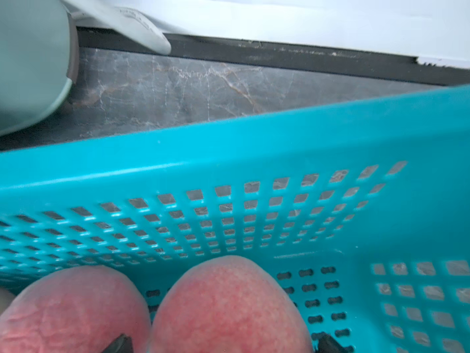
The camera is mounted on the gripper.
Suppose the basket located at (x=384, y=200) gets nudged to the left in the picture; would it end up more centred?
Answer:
Yes
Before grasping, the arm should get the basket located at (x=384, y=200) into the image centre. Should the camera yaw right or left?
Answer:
Right
